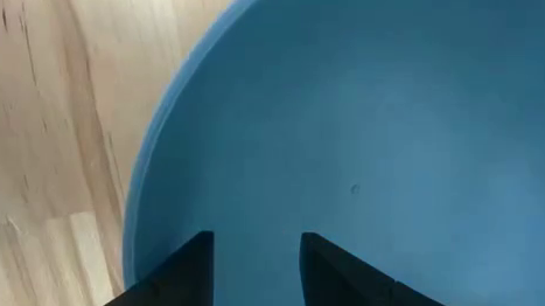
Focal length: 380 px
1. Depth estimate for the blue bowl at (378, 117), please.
Close to 14.4 centimeters.
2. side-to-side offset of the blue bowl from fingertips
Roughly 4.7 centimeters to the right.
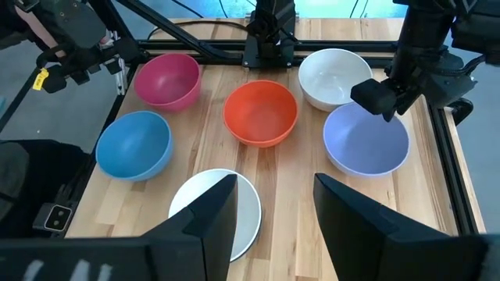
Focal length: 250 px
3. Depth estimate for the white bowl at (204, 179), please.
Close to 44.5 centimeters.
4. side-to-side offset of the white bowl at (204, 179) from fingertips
Roughly 9.9 centimeters to the left.
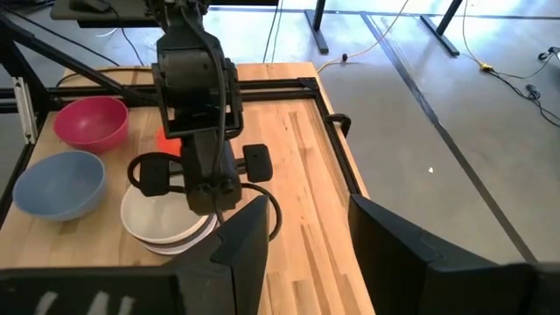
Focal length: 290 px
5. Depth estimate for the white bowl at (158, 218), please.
Close to 48.1 centimeters.
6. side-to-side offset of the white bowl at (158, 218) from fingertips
Roughly 22.6 centimeters to the left.
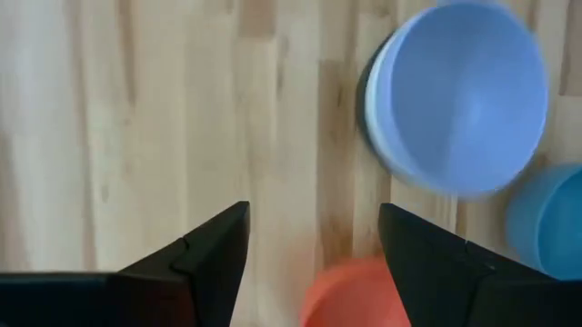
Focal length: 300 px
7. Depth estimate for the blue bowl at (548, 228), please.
Close to 36.5 centimeters.
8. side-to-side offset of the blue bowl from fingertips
Roughly 31.0 centimeters to the right.
